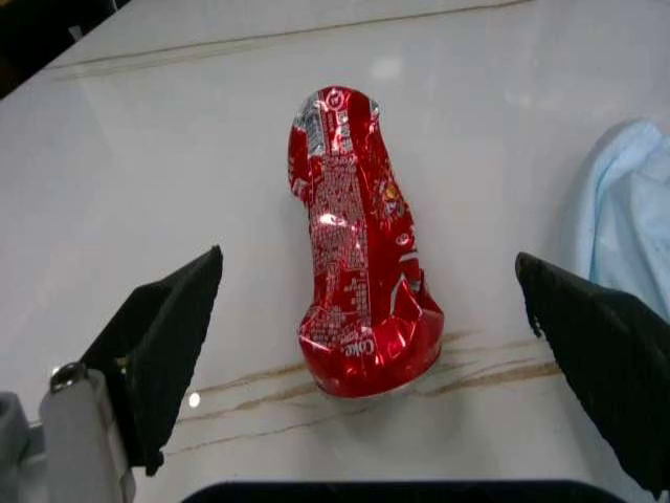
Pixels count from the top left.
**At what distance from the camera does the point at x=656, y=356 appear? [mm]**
Roughly 67 millimetres from the viewpoint.

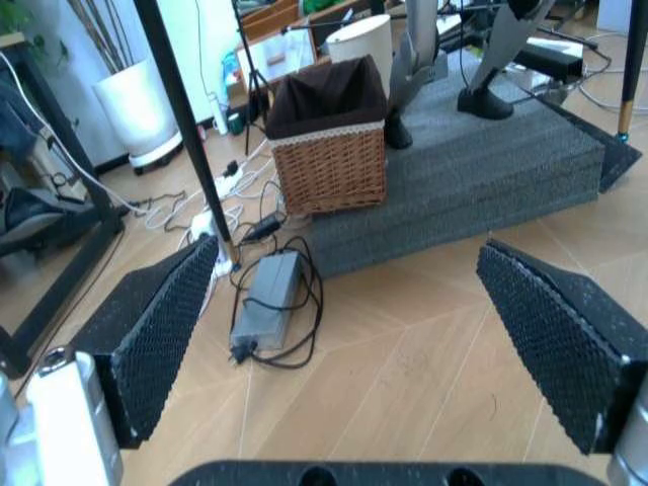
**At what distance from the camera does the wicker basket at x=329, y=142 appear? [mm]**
Roughly 855 millimetres from the viewpoint.

